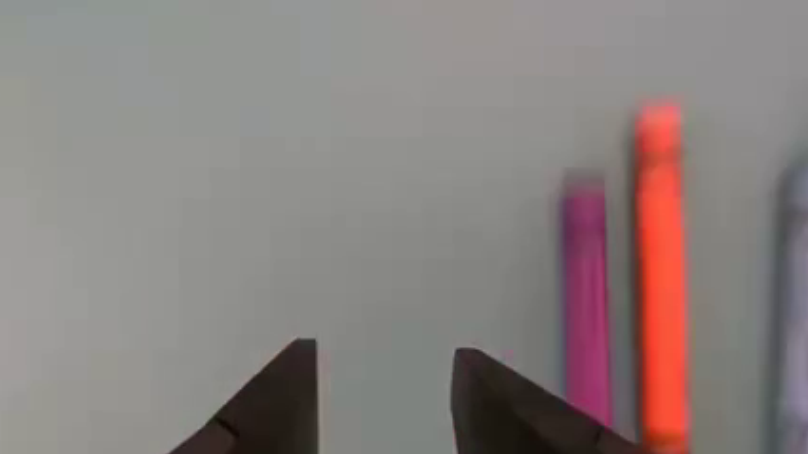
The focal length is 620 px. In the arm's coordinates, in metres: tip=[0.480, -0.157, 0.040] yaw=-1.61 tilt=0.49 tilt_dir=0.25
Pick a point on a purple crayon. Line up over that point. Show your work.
Purple crayon: at (586, 293)
Going straight down, the gripper lands at: (404, 364)
Gap right in the picture ≈ 0.038 m
Gap up in the picture ≈ 0.015 m
Picture right, in the arm's axes = (cos(yaw), sin(yaw)) = (cos(-1.61), sin(-1.61)) = (-0.039, -0.999)
Picture up, in the arm's axes = (-sin(yaw), cos(yaw)) = (0.999, -0.039)
Move = gap right × picture right + gap up × picture up = 0.038 × (-0.039, -0.999) + 0.015 × (0.999, -0.039) = (0.014, -0.039) m
Goal = tip + move = (0.480, -0.157) + (0.014, -0.039) = (0.494, -0.196) m
Distance to move = √(0.014² + (-0.039)²) = 0.041 m
Lined up already (within 0.02 m)? 0.041 ≥ 0.02, so no
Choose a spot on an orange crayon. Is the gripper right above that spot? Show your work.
Orange crayon: at (658, 130)
Going straight down, the gripper lands at: (404, 364)
Gap right in the picture ≈ 0.053 m
Gap up in the picture ≈ 0.048 m
Picture right, in the arm's axes = (cos(yaw), sin(yaw)) = (cos(-1.61), sin(-1.61)) = (-0.039, -0.999)
Picture up, in the arm's axes = (-sin(yaw), cos(yaw)) = (0.999, -0.039)
Move = gap right × picture right + gap up × picture up = 0.053 × (-0.039, -0.999) + 0.048 × (0.999, -0.039) = (0.046, -0.055) m
Goal = tip + move = (0.480, -0.157) + (0.046, -0.055) = (0.526, -0.212) m
Distance to move = √(0.046² + (-0.055)²) = 0.072 m
Lined up (within 0.02 m)? 0.072 ≥ 0.02, so no
